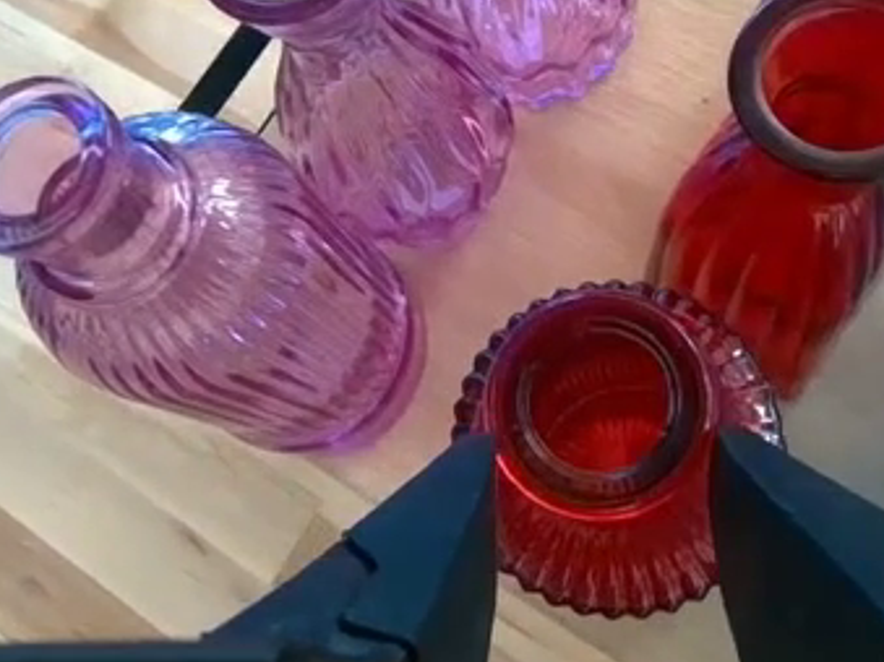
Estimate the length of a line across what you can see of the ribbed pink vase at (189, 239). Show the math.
True size ≈ 5.6 cm
Endpoints: (132, 397), (232, 125)
Size in the image = √((232 - 132)² + (397 - 125)²) = 290 px
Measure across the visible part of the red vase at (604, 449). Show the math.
True size ≈ 4.5 cm
Endpoints: (538, 590), (677, 295)
Size in the image = √((677 - 538)² + (590 - 295)²) = 326 px
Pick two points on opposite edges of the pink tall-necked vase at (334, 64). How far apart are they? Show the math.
True size ≈ 4.1 cm
Endpoints: (277, 100), (425, 8)
Size in the image = √((425 - 277)² + (100 - 8)²) = 174 px
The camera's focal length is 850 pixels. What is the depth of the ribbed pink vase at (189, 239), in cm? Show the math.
Distance from the camera = focal length × true size / size in the image = 850 × 5.6 / 290 = 16.4 cm
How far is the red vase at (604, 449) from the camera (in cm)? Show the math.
Distance from the camera = focal length × true size / size in the image = 850 × 4.5 / 326 = 11.7 cm
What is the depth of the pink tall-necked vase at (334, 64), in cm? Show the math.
Distance from the camera = focal length × true size / size in the image = 850 × 4.1 / 174 = 20.0 cm
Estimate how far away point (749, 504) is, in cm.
8.8
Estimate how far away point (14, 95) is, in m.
0.134
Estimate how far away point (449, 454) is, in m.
0.096
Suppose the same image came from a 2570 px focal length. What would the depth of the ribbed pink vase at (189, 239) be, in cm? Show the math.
Distance from the camera = focal length × true size / size in the image = 2570 × 5.6 / 290 = 49.6 cm
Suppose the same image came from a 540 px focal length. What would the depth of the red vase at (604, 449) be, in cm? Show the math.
Distance from the camera = focal length × true size / size in the image = 540 × 4.5 / 326 = 7.5 cm
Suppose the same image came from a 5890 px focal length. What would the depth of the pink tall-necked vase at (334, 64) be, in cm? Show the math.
Distance from the camera = focal length × true size / size in the image = 5890 × 4.1 / 174 = 138.8 cm
